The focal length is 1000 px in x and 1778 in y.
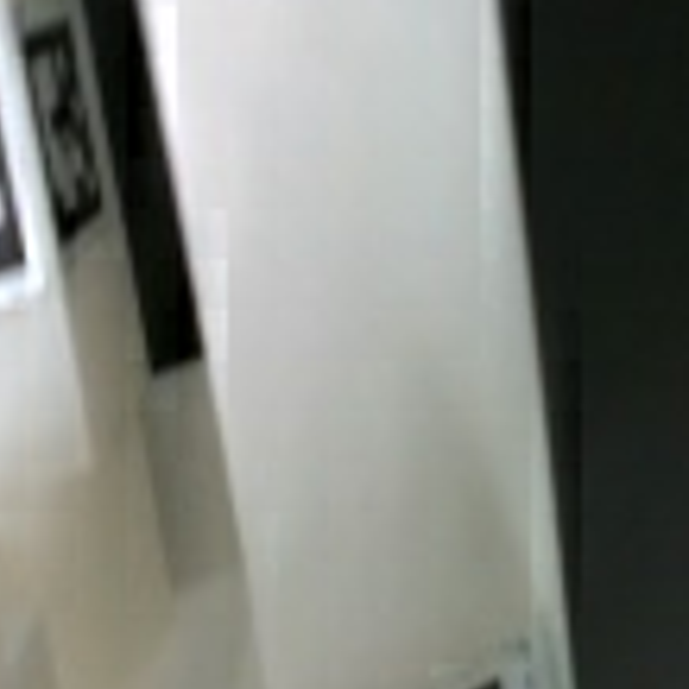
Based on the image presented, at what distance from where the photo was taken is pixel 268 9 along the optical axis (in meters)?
0.098

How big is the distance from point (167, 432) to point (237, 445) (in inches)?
4.17

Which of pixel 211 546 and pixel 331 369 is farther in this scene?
pixel 211 546

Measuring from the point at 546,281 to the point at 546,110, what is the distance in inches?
0.75

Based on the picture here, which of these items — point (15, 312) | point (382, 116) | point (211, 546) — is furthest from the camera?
point (211, 546)

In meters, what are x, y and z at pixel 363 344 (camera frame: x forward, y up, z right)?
(0.101, 0.000, 0.002)

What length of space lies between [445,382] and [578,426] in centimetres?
10.6

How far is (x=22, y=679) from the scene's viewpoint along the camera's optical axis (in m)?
0.144

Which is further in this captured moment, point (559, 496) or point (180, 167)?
point (559, 496)

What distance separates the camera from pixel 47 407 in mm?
182

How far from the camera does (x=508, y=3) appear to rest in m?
0.190

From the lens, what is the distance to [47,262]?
0.180 metres

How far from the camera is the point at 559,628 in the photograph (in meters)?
0.107

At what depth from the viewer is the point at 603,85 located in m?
0.190

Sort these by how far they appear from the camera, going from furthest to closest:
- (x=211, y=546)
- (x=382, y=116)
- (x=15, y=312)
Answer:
1. (x=211, y=546)
2. (x=15, y=312)
3. (x=382, y=116)

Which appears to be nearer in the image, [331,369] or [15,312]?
[331,369]

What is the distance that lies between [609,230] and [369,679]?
10.6cm

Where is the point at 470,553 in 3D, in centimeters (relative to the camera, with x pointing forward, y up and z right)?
(10.4, -1.2, 1.3)

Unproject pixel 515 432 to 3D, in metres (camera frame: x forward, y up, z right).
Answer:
(0.102, -0.005, 0.018)

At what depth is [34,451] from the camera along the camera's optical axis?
0.183 meters

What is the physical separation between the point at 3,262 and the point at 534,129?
97mm

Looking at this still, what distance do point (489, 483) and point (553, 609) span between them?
12 millimetres

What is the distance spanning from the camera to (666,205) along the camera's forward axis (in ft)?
0.632
